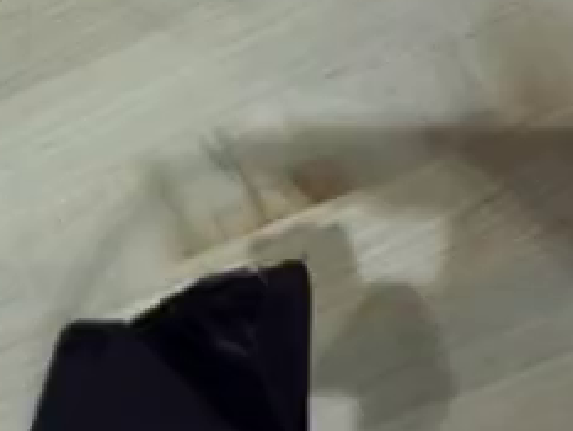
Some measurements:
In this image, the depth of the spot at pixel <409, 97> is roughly 0.36 m.
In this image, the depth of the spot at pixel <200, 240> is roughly 0.37 m.
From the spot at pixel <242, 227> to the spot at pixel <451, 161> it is 0.09 m.
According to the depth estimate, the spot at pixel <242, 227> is 0.37 m from the camera.
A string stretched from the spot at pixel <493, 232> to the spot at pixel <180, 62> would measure 0.15 m.
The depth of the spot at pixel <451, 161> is 0.36 m.
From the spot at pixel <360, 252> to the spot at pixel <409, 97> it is 0.07 m.
